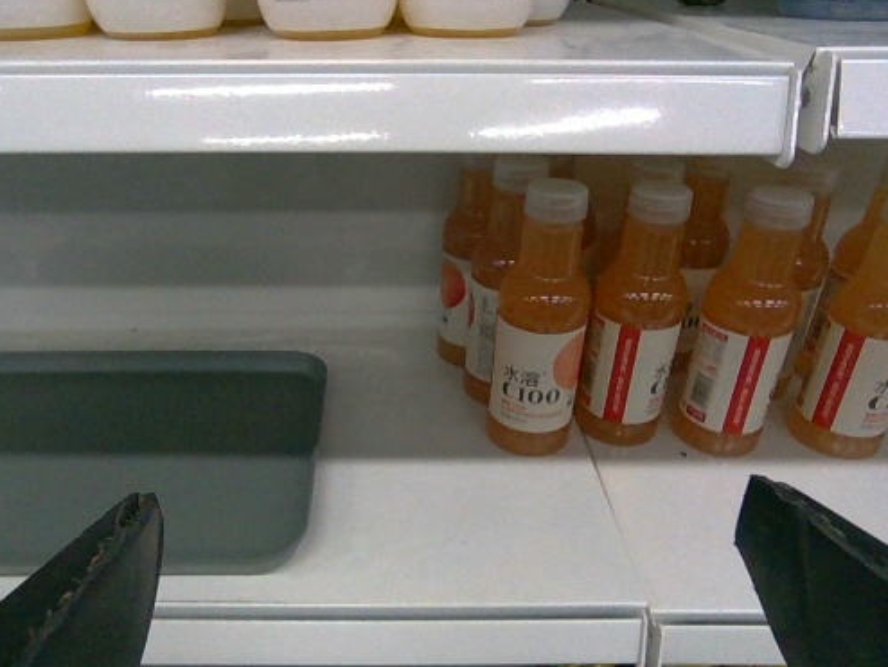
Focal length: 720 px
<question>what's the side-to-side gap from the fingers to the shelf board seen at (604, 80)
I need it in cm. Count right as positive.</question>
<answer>6.9</answer>
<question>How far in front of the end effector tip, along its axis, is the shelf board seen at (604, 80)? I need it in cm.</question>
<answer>20.7</answer>
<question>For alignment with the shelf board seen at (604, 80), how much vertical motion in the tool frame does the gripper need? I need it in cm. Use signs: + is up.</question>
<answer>2.3</answer>
